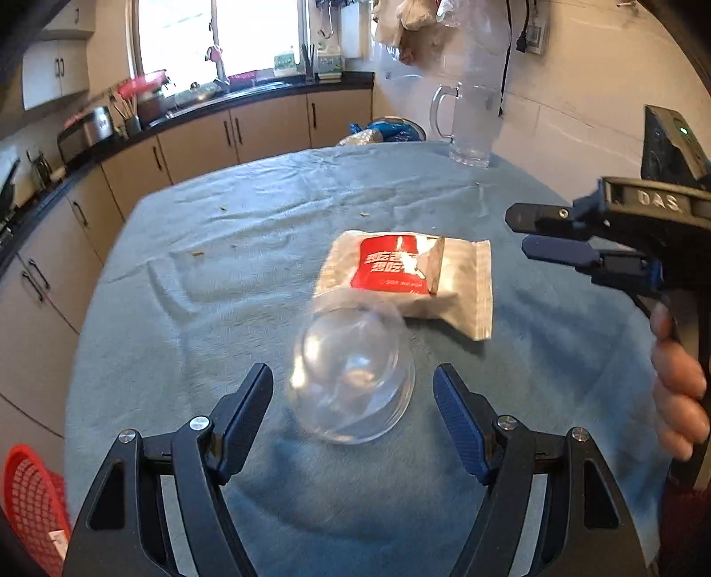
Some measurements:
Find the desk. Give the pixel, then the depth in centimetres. (x=200, y=311), 18.9 centimetres
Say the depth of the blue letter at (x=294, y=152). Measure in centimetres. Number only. Blue letter not visible.
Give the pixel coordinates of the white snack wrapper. (x=409, y=278)
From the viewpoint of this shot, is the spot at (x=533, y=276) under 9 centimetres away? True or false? False.
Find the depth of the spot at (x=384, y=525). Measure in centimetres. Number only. 9.9
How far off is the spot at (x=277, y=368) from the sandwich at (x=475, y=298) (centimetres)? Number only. Not in the image.
